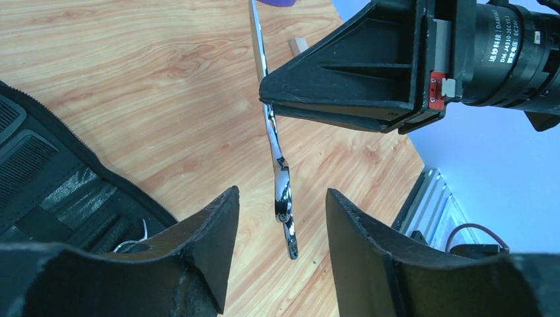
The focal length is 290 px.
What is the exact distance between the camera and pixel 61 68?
0.822 ft

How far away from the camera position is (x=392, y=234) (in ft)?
0.29

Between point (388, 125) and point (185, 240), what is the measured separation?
14.2cm

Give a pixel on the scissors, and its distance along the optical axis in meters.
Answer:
(277, 152), 0.146 meters

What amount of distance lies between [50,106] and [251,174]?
20.0 centimetres

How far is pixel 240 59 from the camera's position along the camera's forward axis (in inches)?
15.18

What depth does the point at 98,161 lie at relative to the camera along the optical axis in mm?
234

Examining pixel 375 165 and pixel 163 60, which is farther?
pixel 375 165

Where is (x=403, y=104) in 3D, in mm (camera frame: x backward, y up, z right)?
(-142, 29, 59)

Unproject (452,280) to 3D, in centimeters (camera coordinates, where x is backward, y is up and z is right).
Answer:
(-4.4, -1.8, 2.6)

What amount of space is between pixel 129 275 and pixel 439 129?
2.234ft

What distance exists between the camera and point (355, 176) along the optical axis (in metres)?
0.47

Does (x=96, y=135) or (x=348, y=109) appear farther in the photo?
(x=96, y=135)

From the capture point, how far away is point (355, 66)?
152mm

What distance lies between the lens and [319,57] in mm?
157

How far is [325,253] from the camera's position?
380 millimetres

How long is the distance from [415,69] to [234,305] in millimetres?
266

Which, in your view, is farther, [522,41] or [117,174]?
[117,174]
